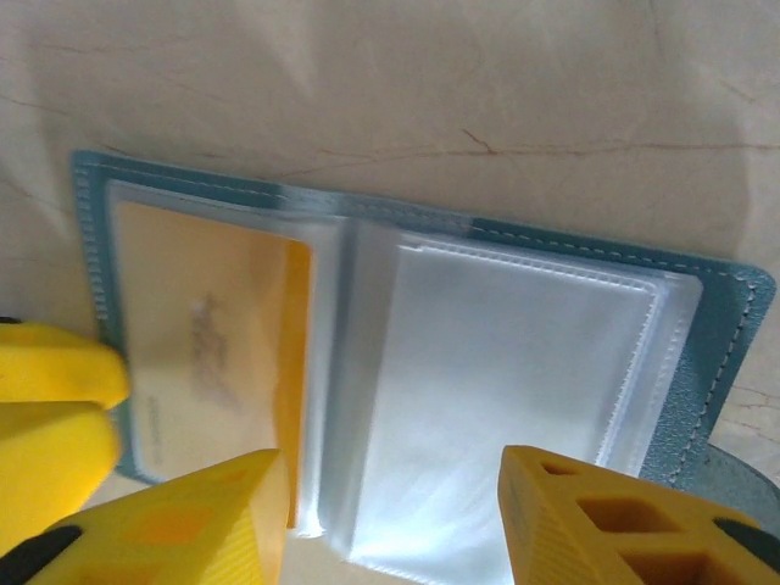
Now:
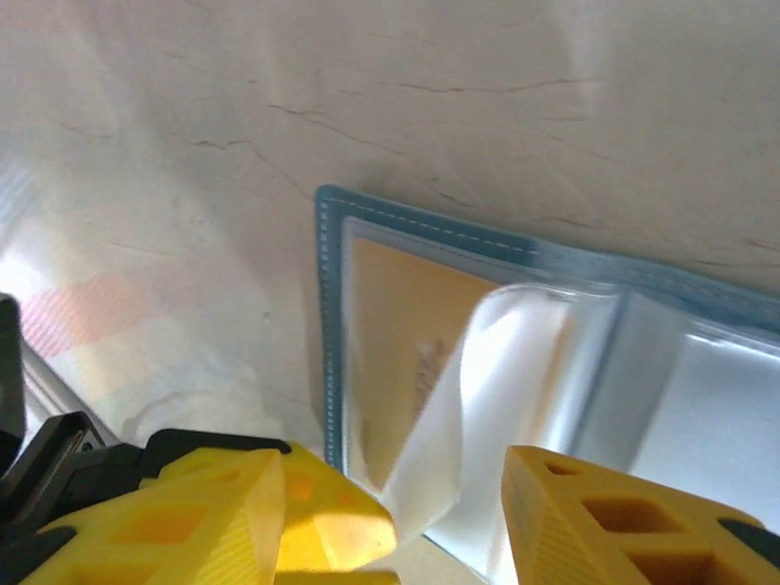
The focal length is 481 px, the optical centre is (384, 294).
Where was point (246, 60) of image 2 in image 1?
out of view
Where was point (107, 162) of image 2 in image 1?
out of view
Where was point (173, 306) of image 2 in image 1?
out of view
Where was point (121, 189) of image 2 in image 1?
out of view
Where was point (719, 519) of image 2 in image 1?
on the gripper
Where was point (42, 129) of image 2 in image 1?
out of view
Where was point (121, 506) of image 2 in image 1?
on the gripper
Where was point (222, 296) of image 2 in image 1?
out of view
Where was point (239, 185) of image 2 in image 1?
out of view
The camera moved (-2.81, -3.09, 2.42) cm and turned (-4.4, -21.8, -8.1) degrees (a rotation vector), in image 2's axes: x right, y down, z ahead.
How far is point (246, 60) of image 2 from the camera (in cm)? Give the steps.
Match in image 1: out of view, so can't triangulate
Estimated depth ≈ 13.6 cm
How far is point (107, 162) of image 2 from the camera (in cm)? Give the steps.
Match in image 1: out of view, so can't triangulate
Estimated depth ≈ 20.9 cm
